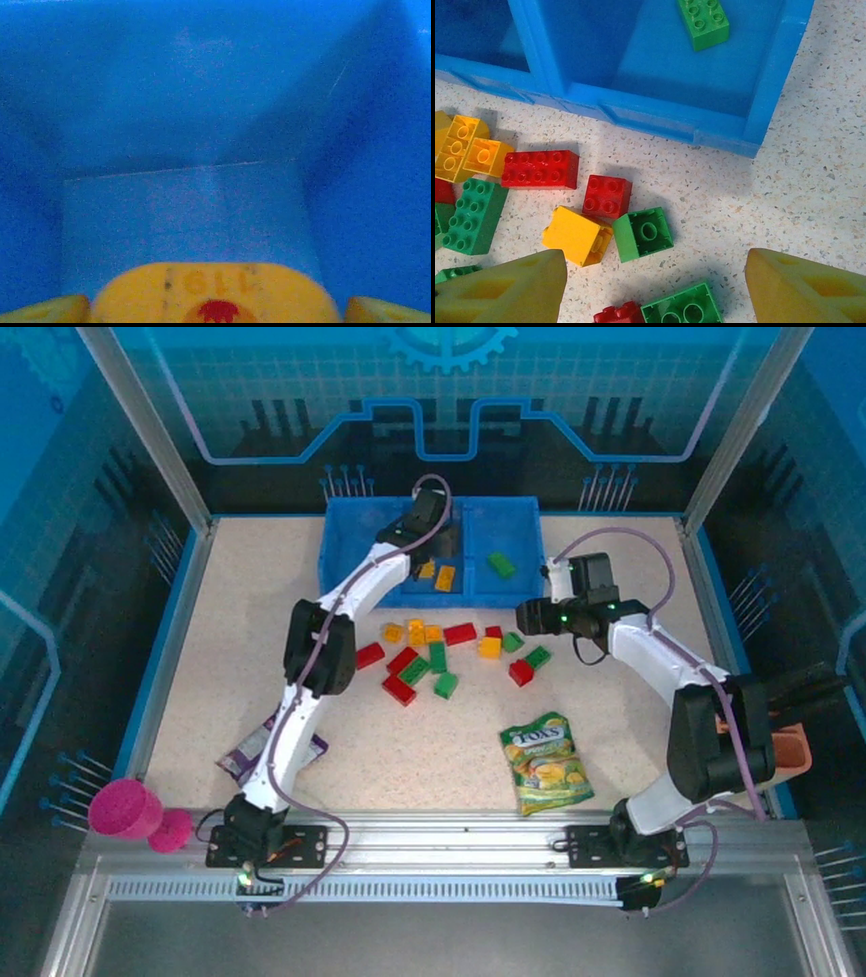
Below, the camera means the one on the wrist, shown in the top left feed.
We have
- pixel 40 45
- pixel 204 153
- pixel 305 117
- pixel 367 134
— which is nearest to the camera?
pixel 40 45

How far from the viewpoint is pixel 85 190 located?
0.18m

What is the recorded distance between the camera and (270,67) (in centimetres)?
12.6

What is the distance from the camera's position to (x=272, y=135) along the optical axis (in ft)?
0.55

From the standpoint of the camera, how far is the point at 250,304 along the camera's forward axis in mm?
81

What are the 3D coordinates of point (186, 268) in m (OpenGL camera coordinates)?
(-0.007, -0.026, -0.088)

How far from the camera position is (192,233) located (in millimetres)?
179

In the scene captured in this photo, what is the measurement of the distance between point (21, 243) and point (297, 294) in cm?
10.4

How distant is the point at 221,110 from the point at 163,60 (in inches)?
1.40

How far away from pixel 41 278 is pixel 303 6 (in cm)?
14.0

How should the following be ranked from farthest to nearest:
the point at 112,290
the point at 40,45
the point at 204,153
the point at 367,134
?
1. the point at 204,153
2. the point at 367,134
3. the point at 40,45
4. the point at 112,290

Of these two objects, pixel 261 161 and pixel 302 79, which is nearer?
pixel 302 79

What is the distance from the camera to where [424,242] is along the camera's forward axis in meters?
0.11

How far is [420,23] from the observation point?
99 millimetres

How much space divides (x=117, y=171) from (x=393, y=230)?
0.13 m

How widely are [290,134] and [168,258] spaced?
0.08 metres

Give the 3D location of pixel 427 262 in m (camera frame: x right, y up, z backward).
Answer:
(0.063, -0.030, -0.106)

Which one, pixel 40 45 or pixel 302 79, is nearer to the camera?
pixel 40 45

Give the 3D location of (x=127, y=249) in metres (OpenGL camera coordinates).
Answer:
(-0.043, -0.043, -0.173)

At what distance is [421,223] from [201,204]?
0.10 metres

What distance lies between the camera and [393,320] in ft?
0.24

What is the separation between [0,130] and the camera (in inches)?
4.87

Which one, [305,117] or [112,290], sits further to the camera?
[305,117]
